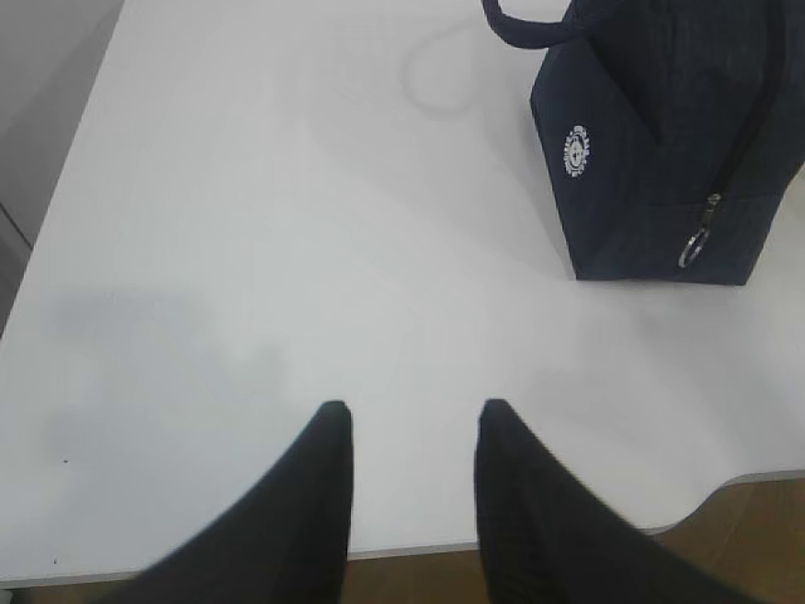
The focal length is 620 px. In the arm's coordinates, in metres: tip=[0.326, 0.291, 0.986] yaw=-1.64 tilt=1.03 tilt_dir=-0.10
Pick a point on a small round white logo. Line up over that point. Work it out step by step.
Small round white logo: at (579, 150)
Where the gripper would land: below the image
Gap right in the image ~ 0.118 m
Gap up in the image ~ 0.276 m
Image right, in the arm's axes = (cos(yaw), sin(yaw)) = (cos(-1.64), sin(-1.64)) = (-0.069, -0.998)
Image up, in the arm's axes = (-sin(yaw), cos(yaw)) = (0.998, -0.069)
Move = gap right * image right + gap up * image up = 0.118 * (-0.069, -0.998) + 0.276 * (0.998, -0.069) = (0.267, -0.137) m
Goal = tip + move = (0.326, 0.291) + (0.267, -0.137) = (0.593, 0.154) m
Length of the move = sqrt(0.267**2 + (-0.137)**2) = 0.300 m
Lined up to begin with (within 0.02 m)? 0.300 >= 0.02, so no
